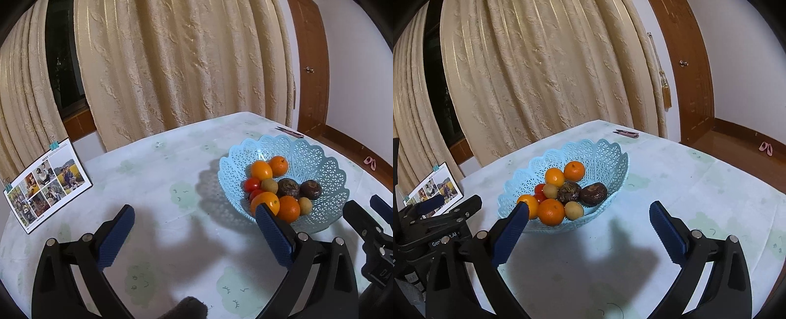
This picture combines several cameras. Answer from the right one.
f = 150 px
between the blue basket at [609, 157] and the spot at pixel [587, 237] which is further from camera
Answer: blue basket at [609, 157]
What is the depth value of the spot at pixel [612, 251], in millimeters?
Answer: 145
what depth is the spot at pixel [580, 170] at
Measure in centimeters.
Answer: 26.7
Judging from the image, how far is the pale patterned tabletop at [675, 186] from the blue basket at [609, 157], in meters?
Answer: 0.122
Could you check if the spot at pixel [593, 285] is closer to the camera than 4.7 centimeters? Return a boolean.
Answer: false
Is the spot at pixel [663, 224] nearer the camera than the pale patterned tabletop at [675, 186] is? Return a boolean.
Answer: true
